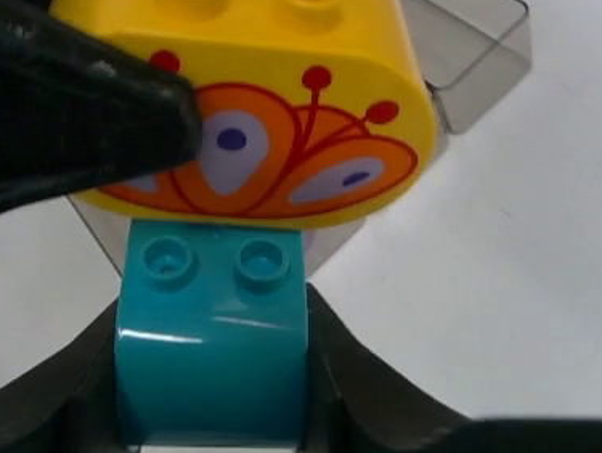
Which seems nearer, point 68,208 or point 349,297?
point 349,297

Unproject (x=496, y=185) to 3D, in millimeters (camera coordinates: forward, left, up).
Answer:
(429, -128, 27)

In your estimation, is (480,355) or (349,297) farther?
(349,297)

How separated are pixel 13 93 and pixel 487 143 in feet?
1.321

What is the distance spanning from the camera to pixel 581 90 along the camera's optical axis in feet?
1.420

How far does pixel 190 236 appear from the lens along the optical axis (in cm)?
11.5

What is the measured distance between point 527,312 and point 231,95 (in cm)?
34.2

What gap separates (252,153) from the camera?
0.099 meters

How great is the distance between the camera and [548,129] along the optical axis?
431 mm

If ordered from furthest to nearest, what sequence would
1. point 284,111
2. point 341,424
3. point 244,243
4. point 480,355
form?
point 480,355
point 244,243
point 284,111
point 341,424

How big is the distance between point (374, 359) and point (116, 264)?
0.452m

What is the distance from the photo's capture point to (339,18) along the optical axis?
0.090 m

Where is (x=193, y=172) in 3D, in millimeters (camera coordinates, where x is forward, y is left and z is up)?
(101, 17, 9)

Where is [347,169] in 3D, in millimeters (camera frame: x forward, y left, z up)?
(103, -7, 9)

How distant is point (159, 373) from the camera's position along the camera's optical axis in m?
0.107

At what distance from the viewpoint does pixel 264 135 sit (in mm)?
96

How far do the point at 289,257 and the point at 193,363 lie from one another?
0.025m

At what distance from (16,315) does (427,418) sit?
540 millimetres

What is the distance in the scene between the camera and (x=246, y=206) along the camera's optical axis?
0.109 meters

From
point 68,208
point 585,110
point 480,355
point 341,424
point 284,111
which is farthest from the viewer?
point 68,208

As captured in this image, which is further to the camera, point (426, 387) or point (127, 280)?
point (426, 387)

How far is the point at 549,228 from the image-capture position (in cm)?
40.6

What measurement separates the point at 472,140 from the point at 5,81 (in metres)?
0.405
